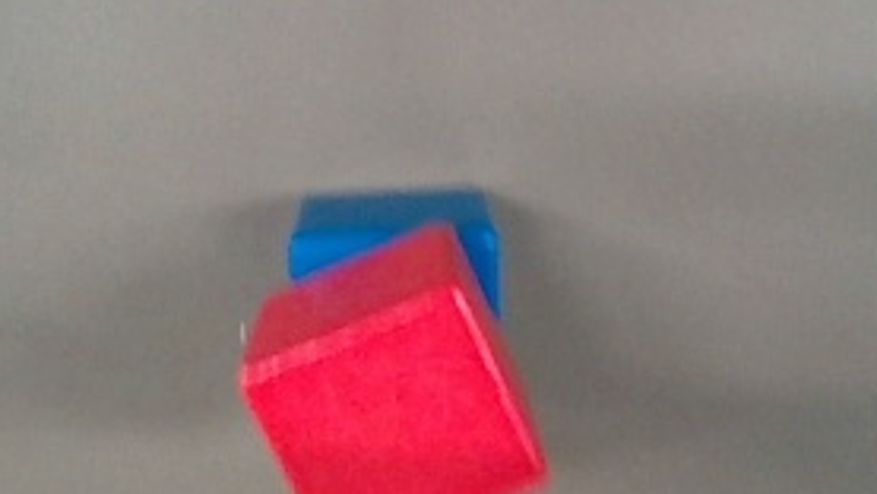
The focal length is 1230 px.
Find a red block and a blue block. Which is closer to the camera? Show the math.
Red block: pixel (381, 375), depth: about 25.4 cm
Blue block: pixel (337, 226), depth: about 30.1 cm
Compare the depths: 25.4 < 30.1
Closer: red block
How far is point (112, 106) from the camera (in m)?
0.32
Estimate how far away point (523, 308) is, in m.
0.34
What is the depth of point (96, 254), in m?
0.33
